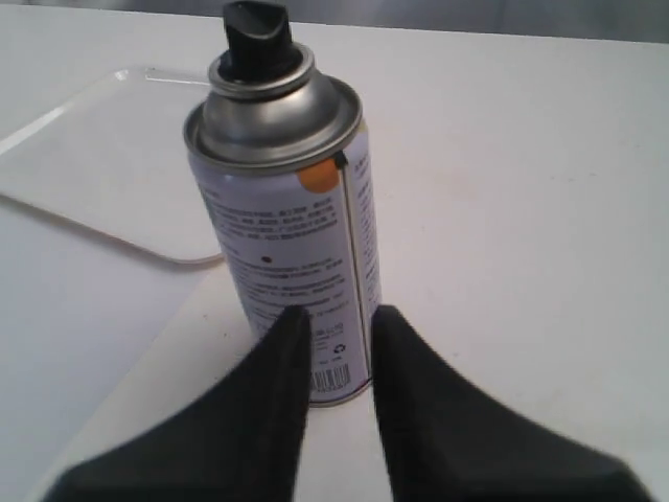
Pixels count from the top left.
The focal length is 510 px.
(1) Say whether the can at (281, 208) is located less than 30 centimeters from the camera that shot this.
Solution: yes
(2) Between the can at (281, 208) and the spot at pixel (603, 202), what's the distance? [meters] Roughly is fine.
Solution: 0.26 meters
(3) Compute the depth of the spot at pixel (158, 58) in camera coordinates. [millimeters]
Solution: 546 millimeters
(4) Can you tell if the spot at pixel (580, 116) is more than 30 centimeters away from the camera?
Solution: yes
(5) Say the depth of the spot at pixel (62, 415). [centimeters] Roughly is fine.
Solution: 25 centimeters
